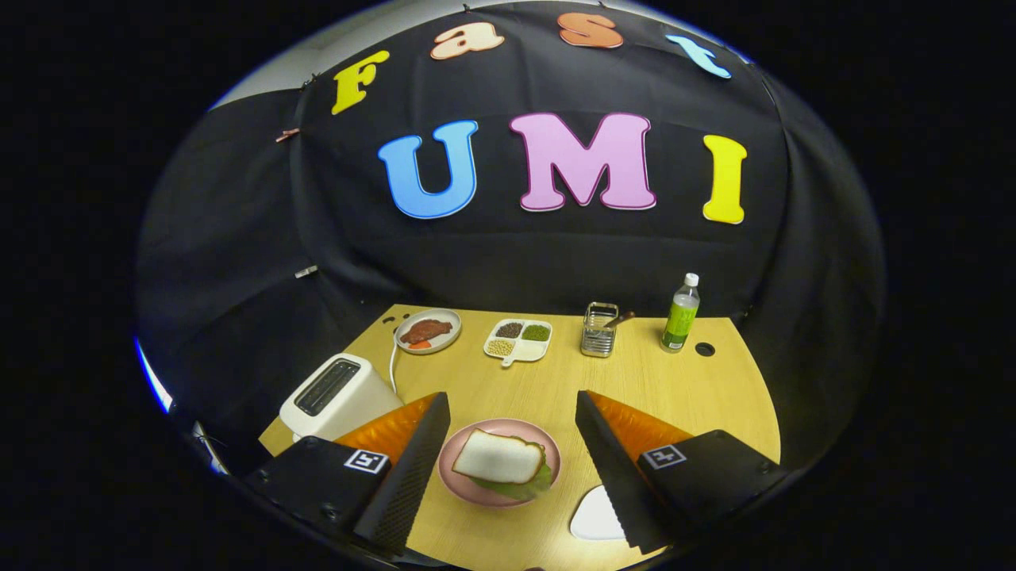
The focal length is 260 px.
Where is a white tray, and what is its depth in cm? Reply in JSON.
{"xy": [527, 350], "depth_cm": 60.6}
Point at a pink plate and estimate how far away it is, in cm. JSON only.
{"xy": [506, 427], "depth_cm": 39.2}
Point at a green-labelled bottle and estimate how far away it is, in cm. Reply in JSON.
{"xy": [686, 296], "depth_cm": 46.3}
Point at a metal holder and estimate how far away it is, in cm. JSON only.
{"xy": [601, 312], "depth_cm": 59.9}
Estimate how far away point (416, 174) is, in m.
0.64
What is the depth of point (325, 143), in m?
0.61
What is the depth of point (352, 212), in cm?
76.2
